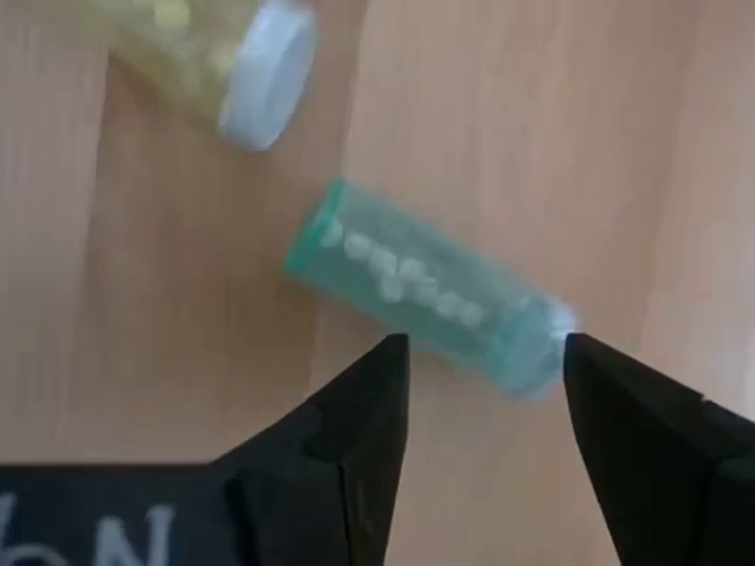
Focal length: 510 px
How far should I advance the hand so its fingertips are level with the teal bottle at (428, 304)?
0.3 inches.
gripper axis vs the teal bottle at (428, 304): inside 2 inches?
Yes.
